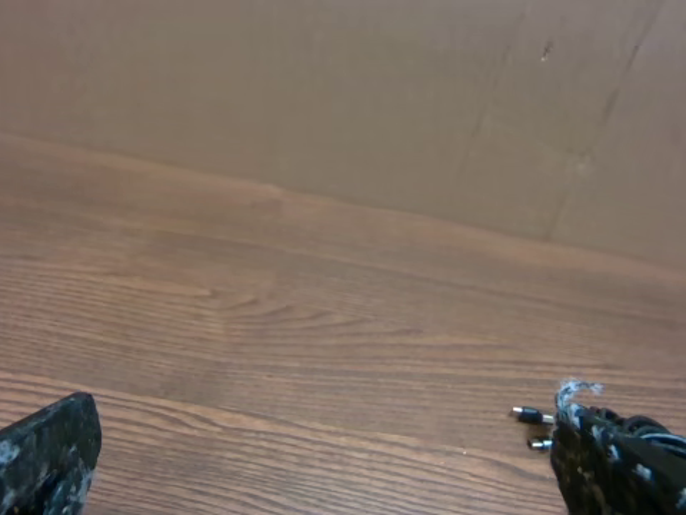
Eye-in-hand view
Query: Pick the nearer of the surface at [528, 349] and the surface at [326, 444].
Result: the surface at [326, 444]
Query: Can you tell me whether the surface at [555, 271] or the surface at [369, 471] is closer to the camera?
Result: the surface at [369, 471]
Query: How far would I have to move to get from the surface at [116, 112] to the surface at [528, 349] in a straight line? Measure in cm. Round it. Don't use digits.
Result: fifty-four centimetres
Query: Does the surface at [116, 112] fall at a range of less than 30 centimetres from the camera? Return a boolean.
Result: false
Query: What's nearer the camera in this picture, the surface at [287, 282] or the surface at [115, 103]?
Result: the surface at [287, 282]
